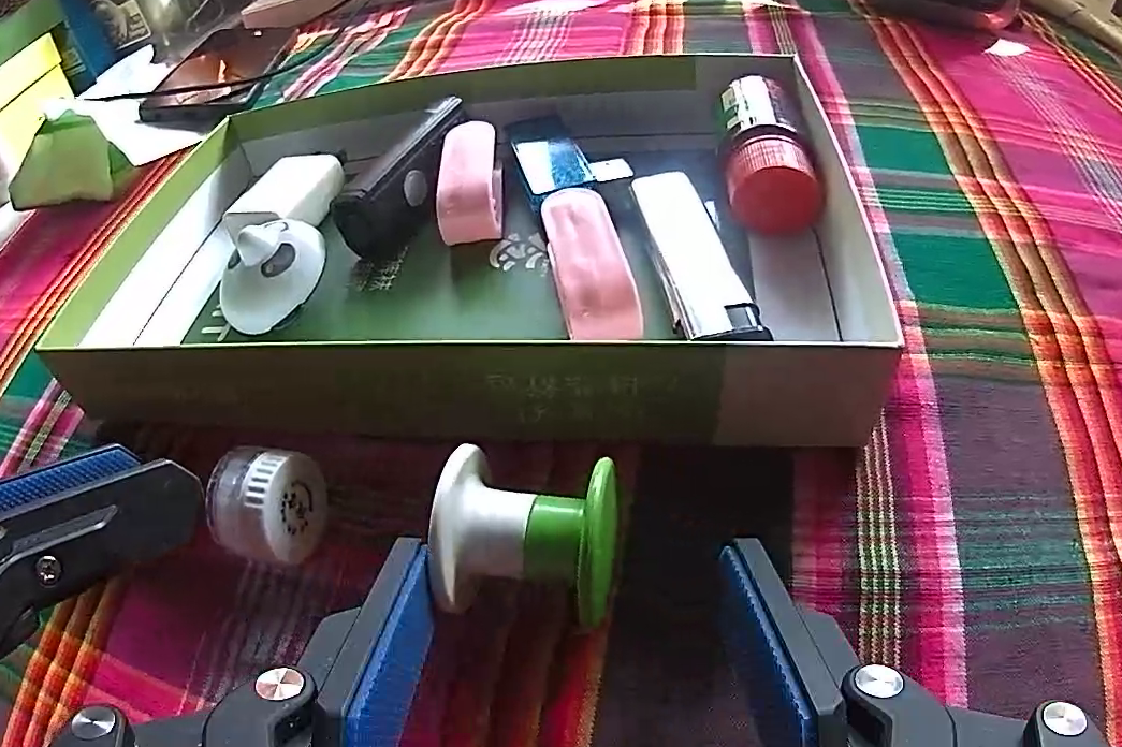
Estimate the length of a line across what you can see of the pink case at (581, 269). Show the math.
Actual size: about 1.9 cm
Edge pixels: (553, 278), (626, 257)
Size in pixels = sqrt((626 - 553)^2 + (278 - 257)^2) = 76 px
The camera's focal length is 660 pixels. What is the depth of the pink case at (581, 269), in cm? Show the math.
Distance = focal length * actual size / size in pixels = 660 * 1.9 / 76 = 16.5 cm
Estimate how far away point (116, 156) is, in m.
0.29
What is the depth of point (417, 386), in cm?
14.6
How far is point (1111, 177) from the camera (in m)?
0.21
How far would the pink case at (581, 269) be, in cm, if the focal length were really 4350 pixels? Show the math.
Distance = focal length * actual size / size in pixels = 4350 * 1.9 / 76 = 108.8 cm
